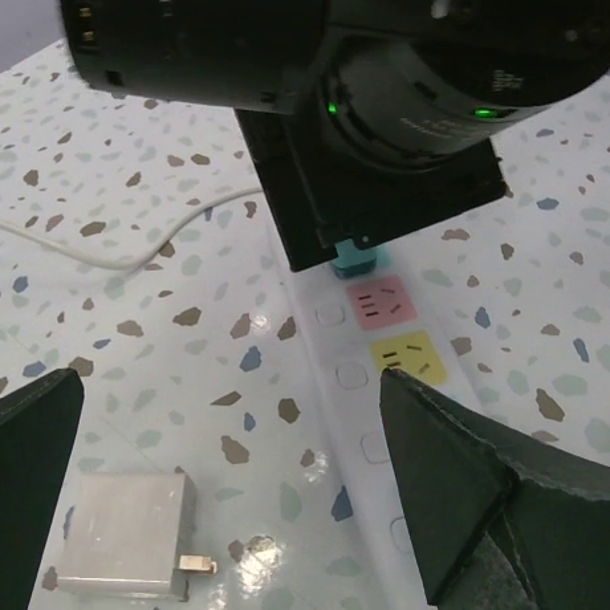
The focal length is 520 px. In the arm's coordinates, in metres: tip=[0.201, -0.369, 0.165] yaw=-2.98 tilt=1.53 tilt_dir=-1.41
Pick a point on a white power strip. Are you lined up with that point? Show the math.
White power strip: at (369, 324)
Spot straight below the gripper: (279, 529)
Gap right in the image ≈ 0.059 m
Gap up in the image ≈ 0.102 m
Image right, in the arm's axes = (cos(yaw), sin(yaw)) = (cos(-2.98), sin(-2.98)) = (-0.987, -0.161)
Image up, in the arm's axes = (-sin(yaw), cos(yaw)) = (0.161, -0.987)
Move = gap right * image right + gap up * image up = 0.059 * (-0.987, -0.161) + 0.102 * (0.161, -0.987) = (-0.042, -0.110) m
Target = tip + move = (0.201, -0.369) + (-0.042, -0.110) = (0.159, -0.479) m
Length of the move = sqrt((-0.042)^2 + (-0.110)^2) = 0.118 m
Lined up (within 0.02 m)? 0.118 >= 0.02, so no
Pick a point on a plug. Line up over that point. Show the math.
Plug: at (126, 549)
Spot straight below the gripper: (279, 529)
Gap right in the image ≈ -0.069 m
Gap up in the image ≈ -0.014 m
Image right, in the arm's axes = (cos(yaw), sin(yaw)) = (cos(-2.98), sin(-2.98)) = (-0.987, -0.161)
Image up, in the arm's axes = (-sin(yaw), cos(yaw)) = (0.161, -0.987)
Move = gap right * image right + gap up * image up = -0.069 * (-0.987, -0.161) + (-0.014) * (0.161, -0.987) = (0.066, 0.025) m
Target = tip + move = (0.201, -0.369) + (0.066, 0.025) = (0.267, -0.344) m
Length of the move = sqrt(0.066^2 + 0.025^2) = 0.071 m
Already lined up (within 0.02 m)? 0.071 >= 0.02, so no
